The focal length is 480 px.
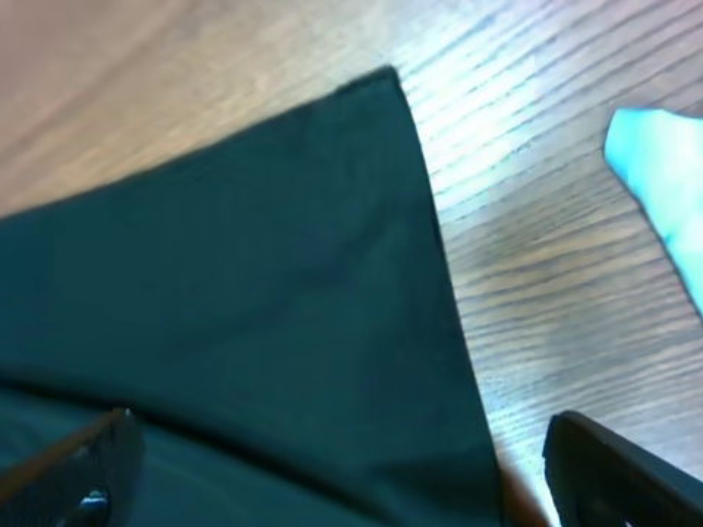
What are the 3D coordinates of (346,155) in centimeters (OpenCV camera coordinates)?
(-0.3, -6.3, 28.0)

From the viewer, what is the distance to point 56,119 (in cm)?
33.2

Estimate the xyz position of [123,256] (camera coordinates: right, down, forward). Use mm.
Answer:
(-163, -5, 336)

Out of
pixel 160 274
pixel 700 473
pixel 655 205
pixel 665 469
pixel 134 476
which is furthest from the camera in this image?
pixel 160 274

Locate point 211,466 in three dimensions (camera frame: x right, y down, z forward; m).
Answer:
(-0.102, 0.148, 0.343)

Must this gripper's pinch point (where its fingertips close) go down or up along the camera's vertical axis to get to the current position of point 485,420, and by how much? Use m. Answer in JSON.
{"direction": "down", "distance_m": 0.059}

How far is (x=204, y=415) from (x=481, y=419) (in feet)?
0.627

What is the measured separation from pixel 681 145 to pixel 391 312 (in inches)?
6.61

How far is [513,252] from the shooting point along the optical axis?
262 mm

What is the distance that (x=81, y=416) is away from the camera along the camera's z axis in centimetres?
37.2

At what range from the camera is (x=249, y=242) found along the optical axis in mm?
306

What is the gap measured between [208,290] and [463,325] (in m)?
0.169

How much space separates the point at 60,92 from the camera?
327mm

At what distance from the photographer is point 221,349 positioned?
32.5cm

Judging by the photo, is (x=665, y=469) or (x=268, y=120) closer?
(x=665, y=469)

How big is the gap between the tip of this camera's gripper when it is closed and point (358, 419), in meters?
0.220

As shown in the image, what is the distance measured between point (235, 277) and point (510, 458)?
0.204 m

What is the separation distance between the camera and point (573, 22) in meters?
0.237

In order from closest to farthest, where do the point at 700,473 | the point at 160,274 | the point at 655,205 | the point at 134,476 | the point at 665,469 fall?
the point at 665,469
the point at 134,476
the point at 655,205
the point at 700,473
the point at 160,274

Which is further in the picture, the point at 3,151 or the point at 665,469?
the point at 3,151

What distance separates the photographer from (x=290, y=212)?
29.5cm

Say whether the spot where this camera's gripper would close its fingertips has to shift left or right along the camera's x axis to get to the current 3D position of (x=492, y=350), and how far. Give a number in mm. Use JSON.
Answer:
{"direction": "right", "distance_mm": 83}

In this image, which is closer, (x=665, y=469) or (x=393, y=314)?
(x=665, y=469)

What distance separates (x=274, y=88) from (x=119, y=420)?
241mm

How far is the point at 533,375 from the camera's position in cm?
27.0

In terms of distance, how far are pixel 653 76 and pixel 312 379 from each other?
0.252 m

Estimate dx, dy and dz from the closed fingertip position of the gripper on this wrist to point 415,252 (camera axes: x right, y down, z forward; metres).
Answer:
(0.039, -0.041, 0.183)
